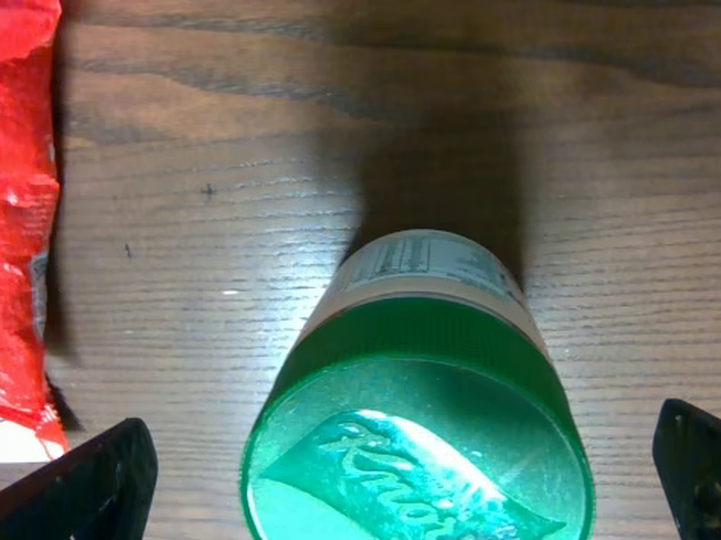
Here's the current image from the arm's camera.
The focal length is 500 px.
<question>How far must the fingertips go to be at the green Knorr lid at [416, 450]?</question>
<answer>9 mm</answer>
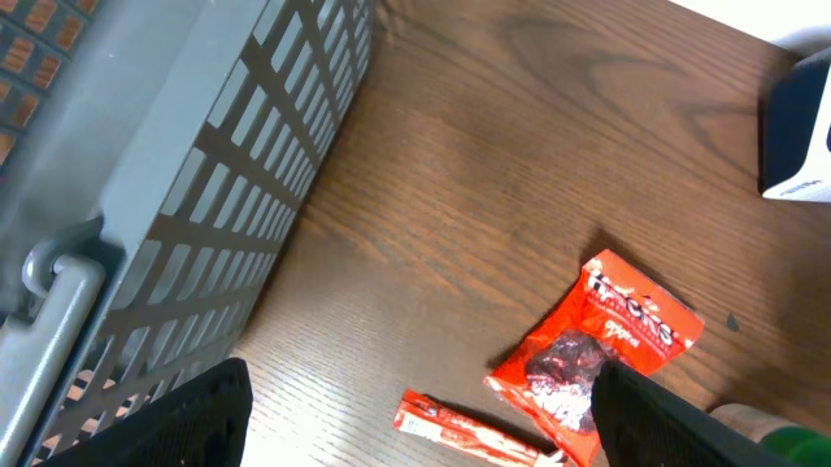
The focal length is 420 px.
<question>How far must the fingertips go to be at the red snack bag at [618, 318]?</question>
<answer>304 mm</answer>
